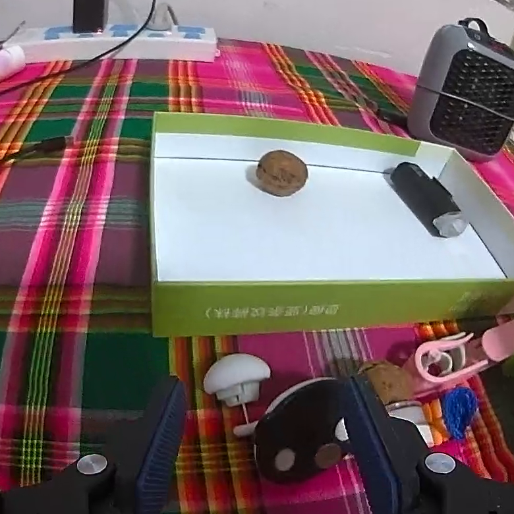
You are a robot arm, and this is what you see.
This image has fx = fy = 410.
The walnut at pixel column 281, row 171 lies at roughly 0.241 m from the camera.
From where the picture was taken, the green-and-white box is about 0.231 m away.
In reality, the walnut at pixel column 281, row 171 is 0.032 m wide.
